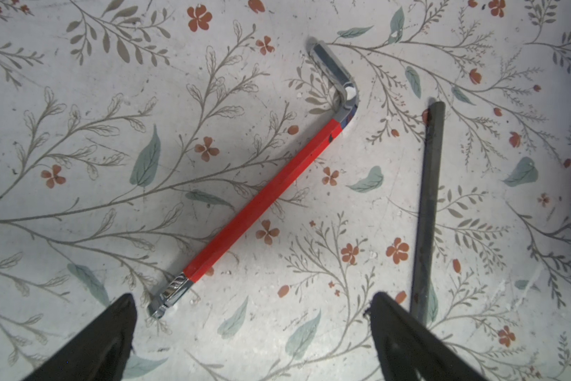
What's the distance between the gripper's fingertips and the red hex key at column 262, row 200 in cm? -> roughly 6.0 centimetres
